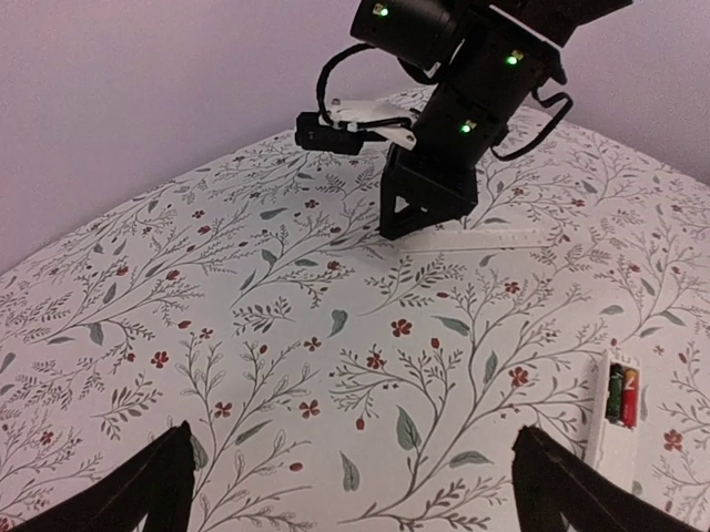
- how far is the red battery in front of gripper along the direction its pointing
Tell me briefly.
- 71 mm or so.
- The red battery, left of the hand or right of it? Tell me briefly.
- Right, no doubt.
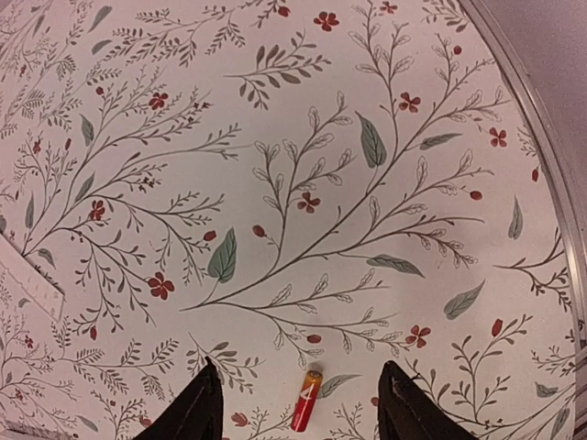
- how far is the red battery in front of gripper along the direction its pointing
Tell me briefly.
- 47 mm or so.
